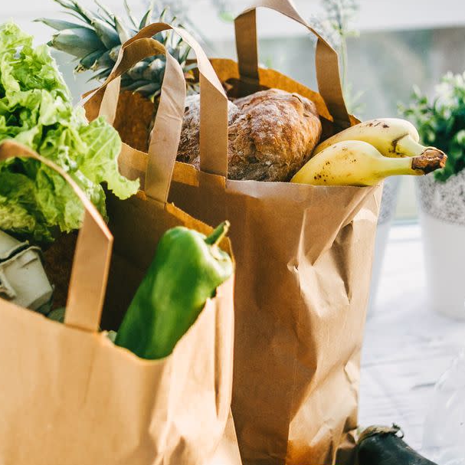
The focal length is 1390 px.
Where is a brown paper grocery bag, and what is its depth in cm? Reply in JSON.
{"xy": [59, 443], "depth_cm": 81.9}
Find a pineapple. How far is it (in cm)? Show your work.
Location: (112, 32)
Edge pixels: (38, 19), (194, 61)
Size in the image = √((194 − 38)² + (61 − 19)²) = 162 px
True size ≈ 12.2 cm
Distance from the camera = focal length × true size / size in the image = 1390 × 12.2 / 162 = 104.7 cm
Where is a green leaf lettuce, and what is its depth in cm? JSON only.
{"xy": [1, 114], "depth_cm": 90.5}
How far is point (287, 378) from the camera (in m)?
0.965
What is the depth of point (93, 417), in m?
0.812
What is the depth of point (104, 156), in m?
0.901
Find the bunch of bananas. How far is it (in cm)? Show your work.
Location: (370, 155)
Edge pixels: (294, 175), (443, 152)
Size in the image = √((443 − 294)² + (175 − 152)²) = 151 px
True size ≈ 10.5 cm
Distance from the camera = focal length × true size / size in the image = 1390 × 10.5 / 151 = 96.7 cm
